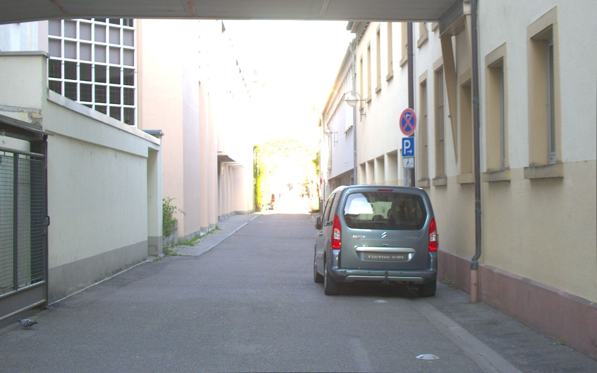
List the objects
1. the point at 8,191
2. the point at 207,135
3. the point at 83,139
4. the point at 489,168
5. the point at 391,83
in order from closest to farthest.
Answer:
1. the point at 8,191
2. the point at 489,168
3. the point at 83,139
4. the point at 391,83
5. the point at 207,135

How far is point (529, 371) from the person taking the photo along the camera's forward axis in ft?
32.6

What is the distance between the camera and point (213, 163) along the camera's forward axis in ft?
139

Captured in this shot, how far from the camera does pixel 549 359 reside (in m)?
10.4

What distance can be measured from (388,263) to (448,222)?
148 inches

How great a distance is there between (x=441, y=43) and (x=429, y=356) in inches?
434

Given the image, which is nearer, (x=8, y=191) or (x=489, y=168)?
(x=8, y=191)

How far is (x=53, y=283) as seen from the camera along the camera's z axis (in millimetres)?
14196

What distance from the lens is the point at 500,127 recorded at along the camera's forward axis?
14678 mm

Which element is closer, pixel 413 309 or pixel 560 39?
pixel 560 39

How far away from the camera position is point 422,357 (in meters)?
10.6

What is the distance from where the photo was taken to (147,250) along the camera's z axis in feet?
76.6

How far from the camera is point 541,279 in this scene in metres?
12.3

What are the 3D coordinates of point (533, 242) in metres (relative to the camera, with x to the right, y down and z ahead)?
(2.83, 0.71, 12.76)

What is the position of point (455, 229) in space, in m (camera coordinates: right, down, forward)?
(2.88, 0.84, 19.29)

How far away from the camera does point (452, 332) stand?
43.4ft

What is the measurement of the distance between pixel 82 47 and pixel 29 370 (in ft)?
74.4

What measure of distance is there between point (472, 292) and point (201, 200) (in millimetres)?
19264

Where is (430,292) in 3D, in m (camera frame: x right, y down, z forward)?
(2.15, 1.74, 17.08)

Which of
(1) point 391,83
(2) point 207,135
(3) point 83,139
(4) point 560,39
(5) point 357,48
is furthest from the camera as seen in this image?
(5) point 357,48

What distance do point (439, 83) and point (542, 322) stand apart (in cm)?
986

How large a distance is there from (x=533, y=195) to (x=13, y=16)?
28.8 ft

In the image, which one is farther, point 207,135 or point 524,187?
point 207,135
